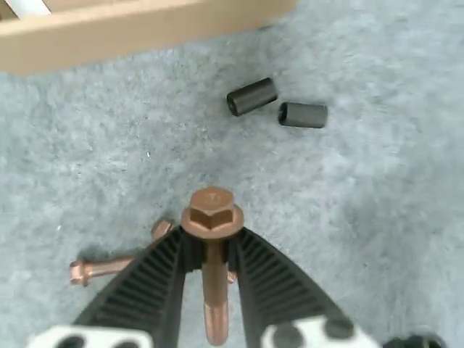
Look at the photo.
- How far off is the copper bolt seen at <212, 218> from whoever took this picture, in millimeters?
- Maybe 109 millimeters.
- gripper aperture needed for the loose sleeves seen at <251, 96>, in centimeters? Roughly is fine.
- Probably around 2 centimeters.
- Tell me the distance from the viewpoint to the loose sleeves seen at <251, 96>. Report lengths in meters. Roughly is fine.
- Its depth is about 0.24 meters.
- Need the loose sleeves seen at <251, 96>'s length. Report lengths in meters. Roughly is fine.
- 0.04 meters end to end.
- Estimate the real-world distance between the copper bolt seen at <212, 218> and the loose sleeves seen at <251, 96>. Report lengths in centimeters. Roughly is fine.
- Looks like 15 centimeters.
